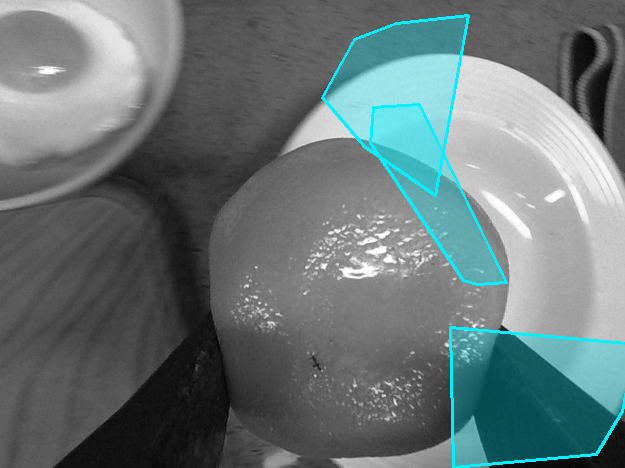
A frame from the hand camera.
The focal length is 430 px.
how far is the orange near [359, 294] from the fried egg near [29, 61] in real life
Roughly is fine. about 7 inches
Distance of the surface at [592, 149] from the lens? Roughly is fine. about 9 inches
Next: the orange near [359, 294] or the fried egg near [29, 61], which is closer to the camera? the orange
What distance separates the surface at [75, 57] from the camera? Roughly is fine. about 7 inches
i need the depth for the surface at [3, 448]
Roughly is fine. about 6 inches
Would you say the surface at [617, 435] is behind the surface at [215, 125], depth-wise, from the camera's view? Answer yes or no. no
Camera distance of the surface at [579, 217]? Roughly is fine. about 9 inches
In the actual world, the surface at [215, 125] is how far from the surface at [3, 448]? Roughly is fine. about 7 inches
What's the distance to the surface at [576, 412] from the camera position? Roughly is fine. about 3 inches
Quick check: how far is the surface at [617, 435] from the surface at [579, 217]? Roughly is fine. about 8 inches
